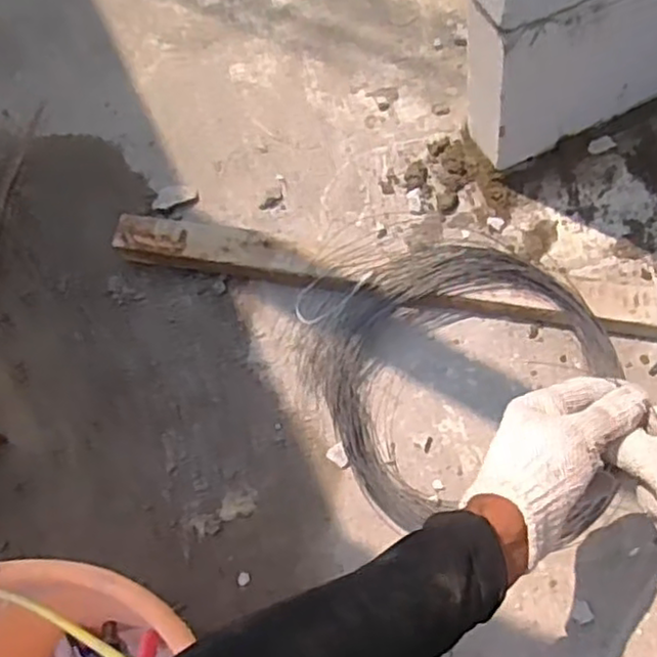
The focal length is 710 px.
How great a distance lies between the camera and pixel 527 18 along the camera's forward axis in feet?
2.139

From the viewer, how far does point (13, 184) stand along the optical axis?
0.957 meters

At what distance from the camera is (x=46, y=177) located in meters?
0.952

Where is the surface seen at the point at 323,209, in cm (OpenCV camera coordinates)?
(0.1, -13.5, 87.7)

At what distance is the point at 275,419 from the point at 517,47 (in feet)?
1.448

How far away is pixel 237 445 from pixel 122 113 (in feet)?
1.514

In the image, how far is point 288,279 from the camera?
839 mm

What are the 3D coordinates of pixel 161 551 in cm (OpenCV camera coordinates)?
(-16.5, 22.9, 74.4)

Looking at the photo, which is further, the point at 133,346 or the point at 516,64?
the point at 133,346

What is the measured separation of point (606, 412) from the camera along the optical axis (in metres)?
0.435

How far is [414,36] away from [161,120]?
1.095 feet

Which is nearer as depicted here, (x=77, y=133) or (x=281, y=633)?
(x=281, y=633)

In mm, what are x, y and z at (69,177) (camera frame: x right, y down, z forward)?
(-295, -170, 946)

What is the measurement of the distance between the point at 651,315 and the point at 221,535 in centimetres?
50.3

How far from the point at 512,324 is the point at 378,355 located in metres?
0.153

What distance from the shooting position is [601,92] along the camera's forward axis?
793 mm

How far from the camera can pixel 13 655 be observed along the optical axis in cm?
65.1

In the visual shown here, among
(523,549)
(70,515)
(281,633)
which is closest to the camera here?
(281,633)

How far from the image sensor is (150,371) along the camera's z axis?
0.829 m

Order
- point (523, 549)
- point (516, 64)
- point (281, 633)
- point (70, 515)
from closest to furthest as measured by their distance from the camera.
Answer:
1. point (281, 633)
2. point (523, 549)
3. point (516, 64)
4. point (70, 515)

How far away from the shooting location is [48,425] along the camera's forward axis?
2.712 ft

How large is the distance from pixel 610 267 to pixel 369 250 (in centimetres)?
27.5

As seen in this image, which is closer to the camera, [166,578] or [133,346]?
[166,578]
